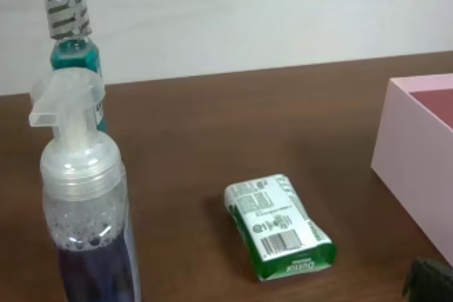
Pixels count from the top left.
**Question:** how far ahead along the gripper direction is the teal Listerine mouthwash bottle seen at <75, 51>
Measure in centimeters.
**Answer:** 26.2 centimeters.

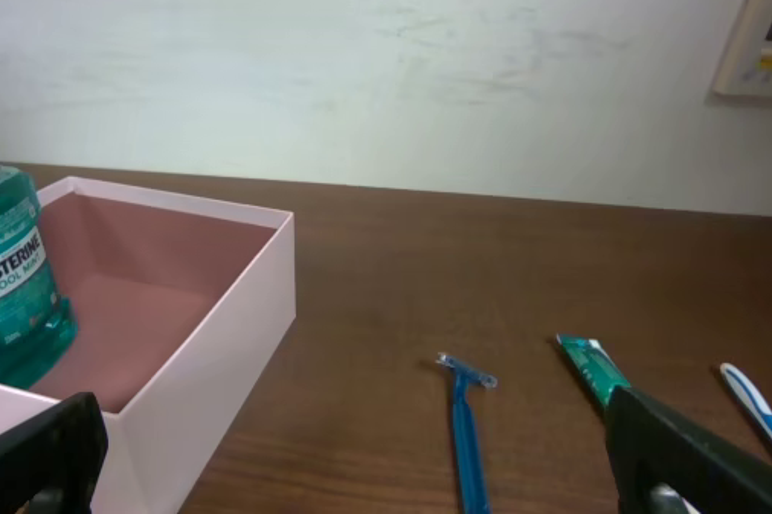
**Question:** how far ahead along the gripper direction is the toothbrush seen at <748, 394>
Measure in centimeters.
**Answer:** 18.1 centimeters.

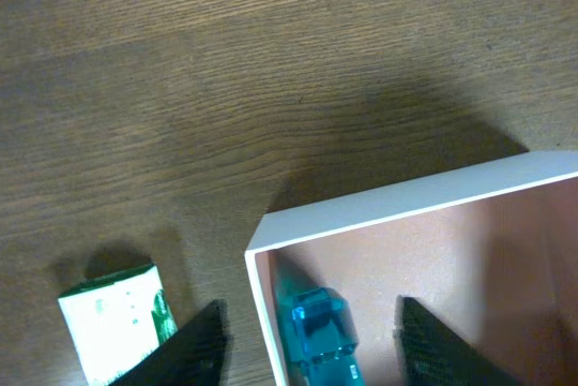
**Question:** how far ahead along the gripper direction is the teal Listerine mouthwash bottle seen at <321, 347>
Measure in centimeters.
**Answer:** 4.7 centimeters.

